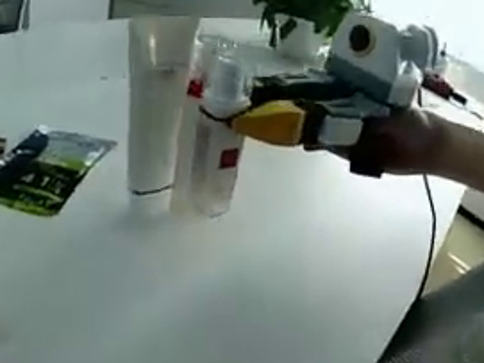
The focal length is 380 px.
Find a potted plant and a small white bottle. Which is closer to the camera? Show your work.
Potted plant: at (306, 2), depth ≈ 88.4 cm
Small white bottle: at (218, 145), depth ≈ 24.5 cm
Depths: 24.5 < 88.4
Answer: small white bottle
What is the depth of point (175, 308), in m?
0.281
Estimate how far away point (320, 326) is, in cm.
28.6
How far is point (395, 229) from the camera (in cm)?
41.0
